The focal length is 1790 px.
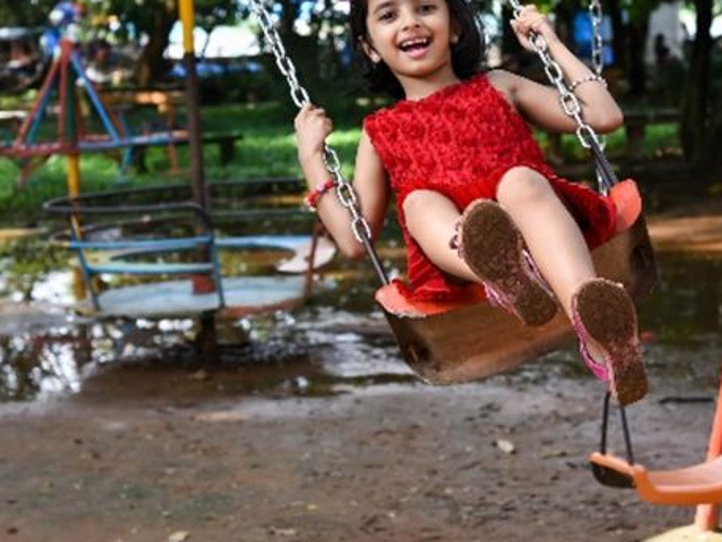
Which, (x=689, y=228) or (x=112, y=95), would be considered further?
(x=112, y=95)

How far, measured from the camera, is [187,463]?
21.8 ft

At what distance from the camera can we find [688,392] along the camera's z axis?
24.1 feet

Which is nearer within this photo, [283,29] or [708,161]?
[708,161]

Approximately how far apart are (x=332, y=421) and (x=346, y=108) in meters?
12.6

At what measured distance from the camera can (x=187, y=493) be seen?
246 inches

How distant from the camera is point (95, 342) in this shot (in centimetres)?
930

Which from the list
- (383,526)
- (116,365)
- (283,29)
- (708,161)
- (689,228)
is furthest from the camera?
(283,29)

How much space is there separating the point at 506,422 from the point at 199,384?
1.67 m

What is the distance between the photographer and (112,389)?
8.05 meters

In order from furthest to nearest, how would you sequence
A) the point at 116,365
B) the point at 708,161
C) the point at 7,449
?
the point at 708,161 > the point at 116,365 > the point at 7,449

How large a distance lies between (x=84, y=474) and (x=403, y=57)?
3.02 metres

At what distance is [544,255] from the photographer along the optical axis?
143 inches

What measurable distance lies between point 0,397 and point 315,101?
1007 cm

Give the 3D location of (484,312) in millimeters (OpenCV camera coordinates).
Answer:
(260, 87, 3768)

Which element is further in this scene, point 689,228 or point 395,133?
point 689,228

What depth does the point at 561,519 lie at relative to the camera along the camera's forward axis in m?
5.71

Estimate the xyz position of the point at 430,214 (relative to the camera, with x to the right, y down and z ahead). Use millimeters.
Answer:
(151, -123, 3876)

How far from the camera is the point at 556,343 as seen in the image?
385cm

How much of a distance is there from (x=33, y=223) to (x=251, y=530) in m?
9.56

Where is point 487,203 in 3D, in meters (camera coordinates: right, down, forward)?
(0.25, -0.13, 3.51)

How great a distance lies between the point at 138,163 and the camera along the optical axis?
17.8 metres

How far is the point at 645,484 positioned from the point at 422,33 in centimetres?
112
